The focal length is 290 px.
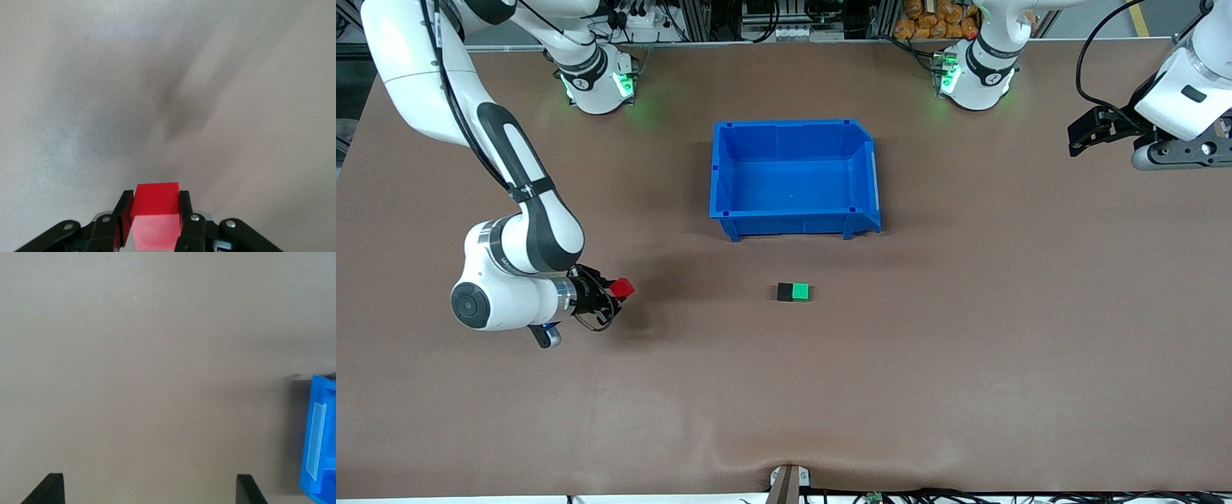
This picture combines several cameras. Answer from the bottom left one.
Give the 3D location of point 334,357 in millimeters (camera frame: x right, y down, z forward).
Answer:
(323, -40, 564)

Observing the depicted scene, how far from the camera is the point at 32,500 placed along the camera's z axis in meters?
0.120

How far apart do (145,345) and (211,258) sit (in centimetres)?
20.7

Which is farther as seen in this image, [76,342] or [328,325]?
[76,342]

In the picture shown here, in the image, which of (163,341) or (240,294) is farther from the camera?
(163,341)

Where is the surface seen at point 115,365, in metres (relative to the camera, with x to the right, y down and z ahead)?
(-0.108, -0.026, 0.610)

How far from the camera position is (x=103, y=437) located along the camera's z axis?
655 millimetres

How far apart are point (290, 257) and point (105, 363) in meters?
0.405

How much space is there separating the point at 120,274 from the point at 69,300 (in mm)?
116

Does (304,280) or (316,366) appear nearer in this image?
(304,280)

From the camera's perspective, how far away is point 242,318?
56.3cm

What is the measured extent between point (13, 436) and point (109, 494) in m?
0.263

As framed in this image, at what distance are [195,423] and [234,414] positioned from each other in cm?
8.5

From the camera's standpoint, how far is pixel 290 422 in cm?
60.6

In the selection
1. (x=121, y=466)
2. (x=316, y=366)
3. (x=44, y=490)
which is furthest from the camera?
(x=121, y=466)

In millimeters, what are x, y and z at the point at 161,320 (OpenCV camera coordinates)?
(-13, -113, 578)

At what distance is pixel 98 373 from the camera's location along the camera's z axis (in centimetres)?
61.8

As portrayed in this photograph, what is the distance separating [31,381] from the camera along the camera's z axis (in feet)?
2.089

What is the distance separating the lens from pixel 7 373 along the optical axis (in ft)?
2.092

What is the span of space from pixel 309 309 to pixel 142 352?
0.330m

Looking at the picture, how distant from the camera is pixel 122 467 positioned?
670 millimetres

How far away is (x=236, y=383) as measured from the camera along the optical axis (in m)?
0.596

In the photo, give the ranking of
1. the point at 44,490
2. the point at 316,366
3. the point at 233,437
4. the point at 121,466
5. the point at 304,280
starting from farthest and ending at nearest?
the point at 121,466 > the point at 233,437 > the point at 316,366 > the point at 304,280 > the point at 44,490
